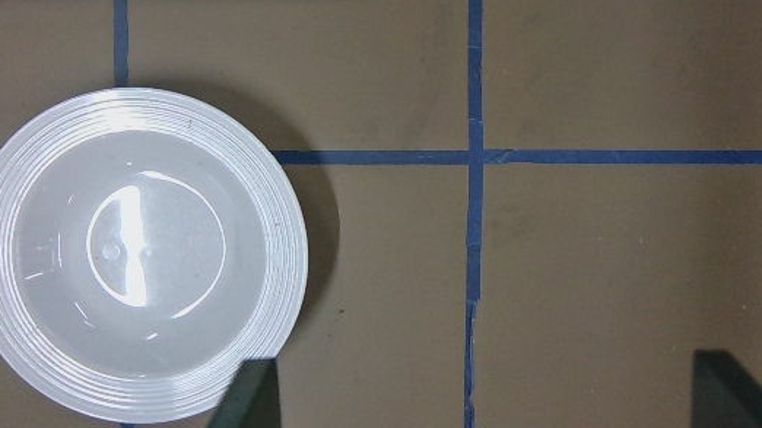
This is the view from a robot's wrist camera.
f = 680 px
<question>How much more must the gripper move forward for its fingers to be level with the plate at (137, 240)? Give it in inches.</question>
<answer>11.9 in</answer>
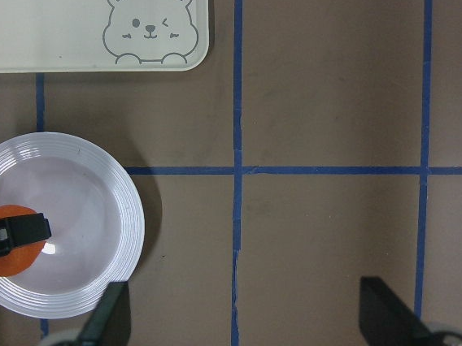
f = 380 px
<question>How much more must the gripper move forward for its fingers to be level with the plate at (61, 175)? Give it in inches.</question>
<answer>11.8 in</answer>
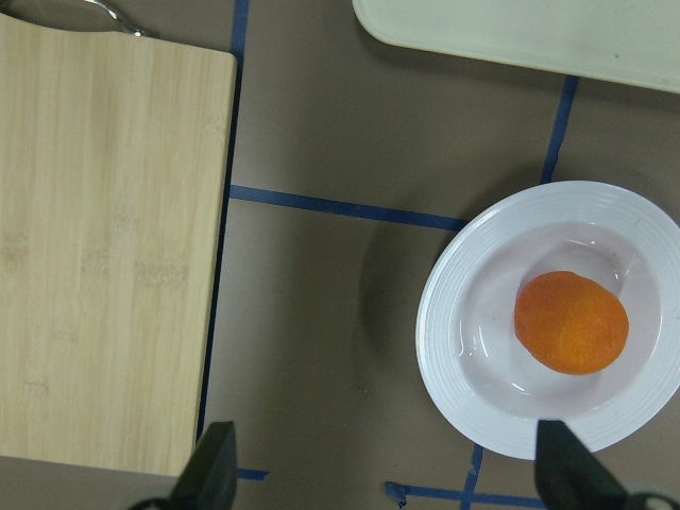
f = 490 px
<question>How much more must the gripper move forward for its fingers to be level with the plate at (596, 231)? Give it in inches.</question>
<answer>8.3 in</answer>
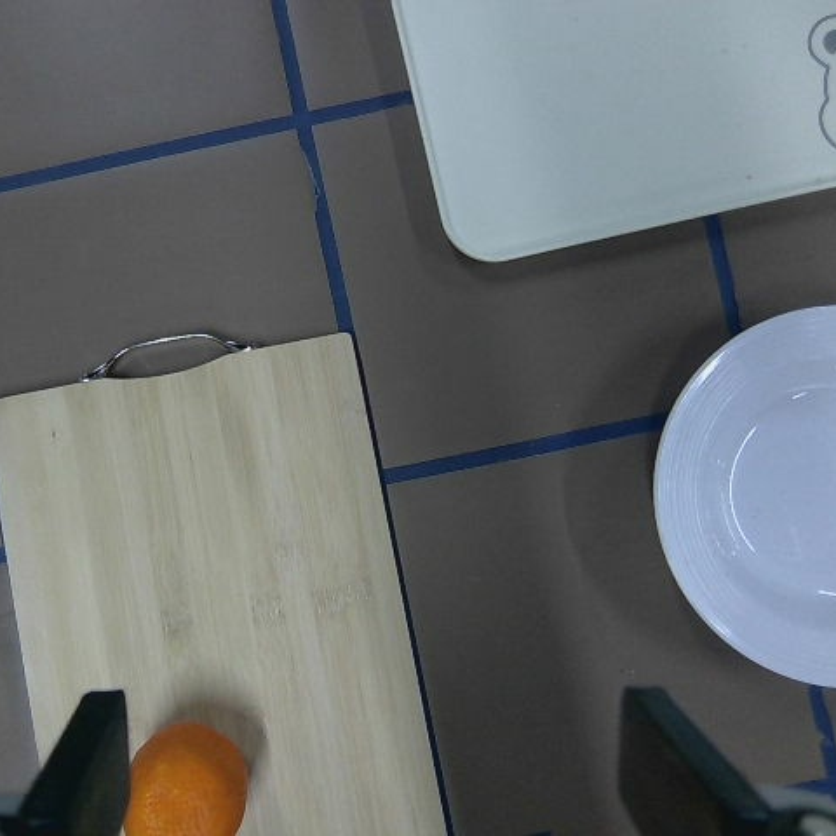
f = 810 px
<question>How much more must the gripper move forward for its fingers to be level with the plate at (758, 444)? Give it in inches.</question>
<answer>13.3 in</answer>
